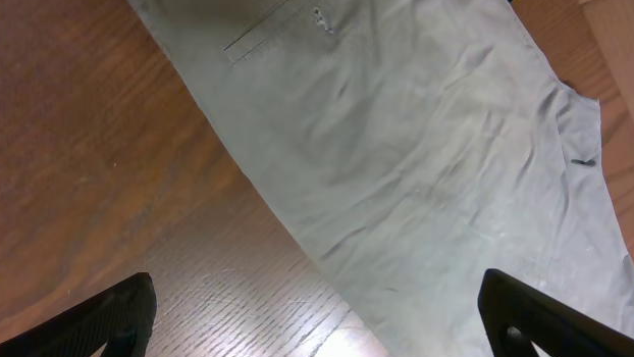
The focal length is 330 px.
- the point at (36, 100) camera range: 22 centimetres
- the point at (499, 347) camera range: 8 centimetres
- the point at (283, 265) camera range: 27 centimetres
- the point at (308, 84) camera range: 23 centimetres
- the point at (308, 124) camera range: 24 centimetres
- the point at (31, 147) camera range: 23 centimetres
- depth of the point at (147, 251): 25 centimetres
